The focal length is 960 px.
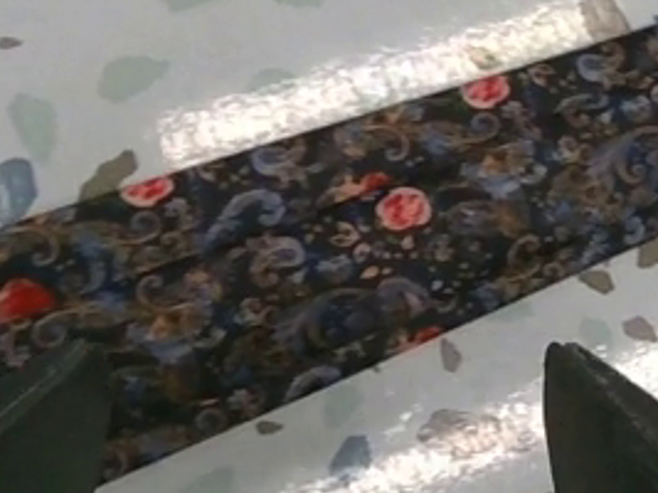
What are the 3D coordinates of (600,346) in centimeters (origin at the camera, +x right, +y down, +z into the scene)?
(7.1, 2.6, 24.9)

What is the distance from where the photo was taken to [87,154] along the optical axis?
0.230m

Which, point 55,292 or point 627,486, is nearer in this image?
point 627,486

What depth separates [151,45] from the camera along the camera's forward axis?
232mm

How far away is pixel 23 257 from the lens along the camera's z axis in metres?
0.222

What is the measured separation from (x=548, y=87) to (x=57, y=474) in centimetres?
16.4

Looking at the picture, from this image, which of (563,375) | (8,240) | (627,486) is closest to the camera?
(627,486)

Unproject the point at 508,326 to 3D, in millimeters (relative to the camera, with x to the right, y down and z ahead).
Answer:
(46, 20, 245)

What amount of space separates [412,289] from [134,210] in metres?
0.069

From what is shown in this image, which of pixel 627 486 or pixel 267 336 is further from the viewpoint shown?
pixel 267 336

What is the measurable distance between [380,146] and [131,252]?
6.5 centimetres

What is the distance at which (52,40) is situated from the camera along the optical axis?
0.228 metres

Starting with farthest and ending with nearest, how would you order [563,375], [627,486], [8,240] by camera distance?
[8,240] > [563,375] > [627,486]

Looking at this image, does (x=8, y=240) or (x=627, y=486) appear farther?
(x=8, y=240)

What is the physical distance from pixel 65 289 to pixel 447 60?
0.109 m

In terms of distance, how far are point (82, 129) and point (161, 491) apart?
0.088m

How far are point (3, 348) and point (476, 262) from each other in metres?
0.112

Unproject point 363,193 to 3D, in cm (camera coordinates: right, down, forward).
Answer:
(0.9, -1.3, 23.5)

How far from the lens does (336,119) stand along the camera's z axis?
0.784 feet

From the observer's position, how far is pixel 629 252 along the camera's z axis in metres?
0.250

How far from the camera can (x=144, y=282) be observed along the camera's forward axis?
222 mm

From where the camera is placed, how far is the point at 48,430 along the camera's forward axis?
0.122 meters

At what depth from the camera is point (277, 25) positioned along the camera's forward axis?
237 millimetres
